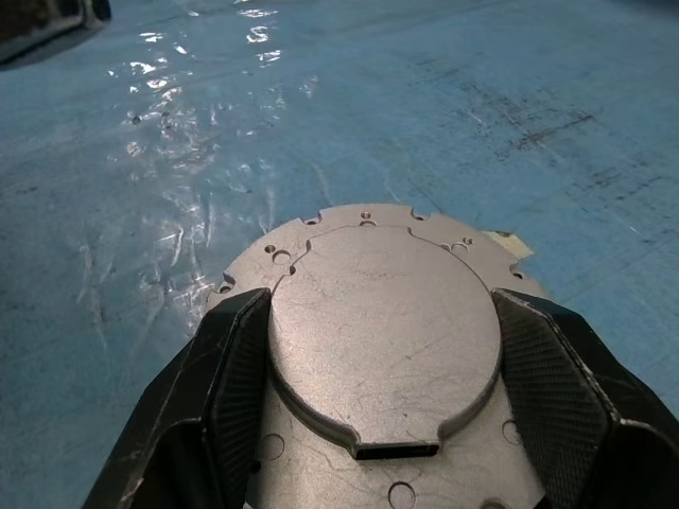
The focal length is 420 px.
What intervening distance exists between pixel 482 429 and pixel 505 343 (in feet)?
0.067

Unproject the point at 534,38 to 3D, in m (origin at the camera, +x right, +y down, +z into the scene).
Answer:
(0.145, -0.159, 0.300)

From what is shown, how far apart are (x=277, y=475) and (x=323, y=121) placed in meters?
0.200

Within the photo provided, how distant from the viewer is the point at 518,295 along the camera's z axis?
0.095 metres

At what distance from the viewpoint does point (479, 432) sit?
0.275 feet

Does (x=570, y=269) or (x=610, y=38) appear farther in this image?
(x=610, y=38)

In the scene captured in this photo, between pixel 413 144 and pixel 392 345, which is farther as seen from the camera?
pixel 413 144

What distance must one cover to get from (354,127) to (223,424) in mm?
196

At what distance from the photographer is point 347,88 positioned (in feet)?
0.868

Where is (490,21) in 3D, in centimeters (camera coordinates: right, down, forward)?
(12.3, -18.5, 32.4)

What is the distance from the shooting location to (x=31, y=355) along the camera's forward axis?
0.146 m

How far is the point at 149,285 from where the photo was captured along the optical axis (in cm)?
16.4

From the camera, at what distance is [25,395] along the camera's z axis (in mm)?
136

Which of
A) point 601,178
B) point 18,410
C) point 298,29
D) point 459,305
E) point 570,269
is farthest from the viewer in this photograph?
point 298,29

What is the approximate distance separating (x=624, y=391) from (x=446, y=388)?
0.031m

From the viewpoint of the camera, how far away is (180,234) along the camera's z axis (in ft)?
0.598

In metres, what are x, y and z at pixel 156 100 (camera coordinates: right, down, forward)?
(-0.114, -0.101, 0.266)

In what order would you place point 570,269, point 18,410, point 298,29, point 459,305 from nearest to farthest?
point 459,305 → point 18,410 → point 570,269 → point 298,29

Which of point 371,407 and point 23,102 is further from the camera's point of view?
point 23,102

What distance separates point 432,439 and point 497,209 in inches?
5.17

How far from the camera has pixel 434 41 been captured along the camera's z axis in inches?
11.98

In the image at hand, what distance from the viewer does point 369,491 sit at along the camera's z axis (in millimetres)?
76

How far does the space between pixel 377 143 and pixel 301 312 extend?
0.483 ft
